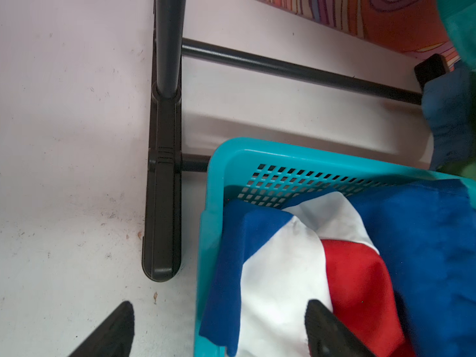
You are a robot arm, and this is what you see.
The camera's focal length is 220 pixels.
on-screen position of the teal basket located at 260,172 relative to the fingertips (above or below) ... above
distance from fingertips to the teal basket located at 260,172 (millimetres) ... 137
